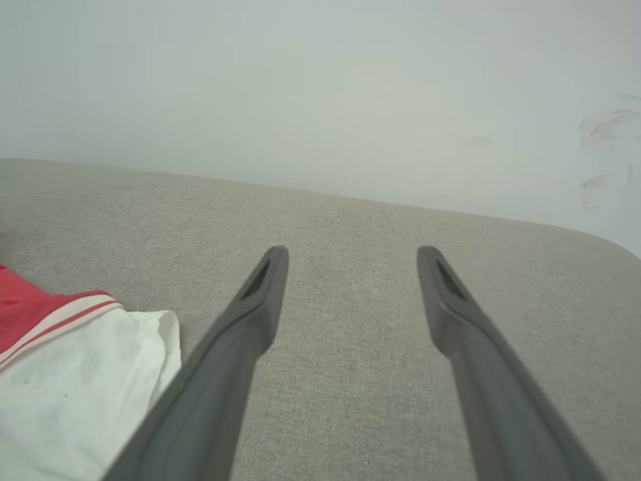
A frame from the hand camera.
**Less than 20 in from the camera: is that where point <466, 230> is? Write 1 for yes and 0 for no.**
1

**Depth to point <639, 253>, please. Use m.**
0.562 m

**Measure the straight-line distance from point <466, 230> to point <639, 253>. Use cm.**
46.7 cm

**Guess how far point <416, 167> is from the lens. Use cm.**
59.0 cm

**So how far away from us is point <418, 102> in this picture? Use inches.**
21.1 in

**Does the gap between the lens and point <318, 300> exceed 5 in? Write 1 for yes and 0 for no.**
1

